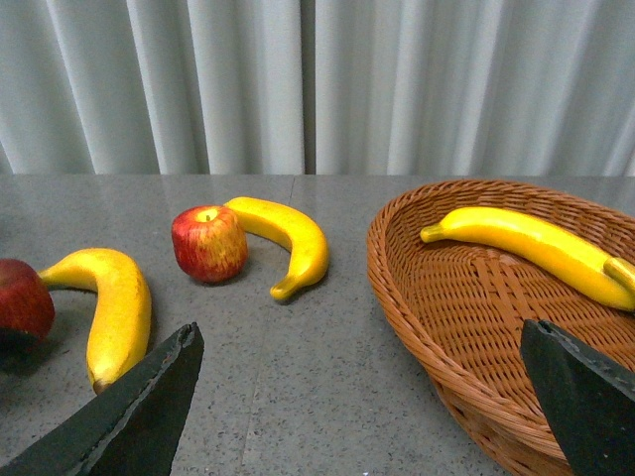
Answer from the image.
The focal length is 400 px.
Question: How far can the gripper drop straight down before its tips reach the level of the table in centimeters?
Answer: 15.6

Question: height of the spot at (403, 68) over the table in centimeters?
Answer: 15.9

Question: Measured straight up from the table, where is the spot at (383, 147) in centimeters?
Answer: 3.5

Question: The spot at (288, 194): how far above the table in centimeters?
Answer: 0.0

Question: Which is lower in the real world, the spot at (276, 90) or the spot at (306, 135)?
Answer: spot at (306, 135)

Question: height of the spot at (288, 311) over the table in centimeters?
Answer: 0.0

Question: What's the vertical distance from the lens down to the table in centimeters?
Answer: 22.6

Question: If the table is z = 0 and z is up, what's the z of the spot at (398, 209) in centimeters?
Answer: 6.6

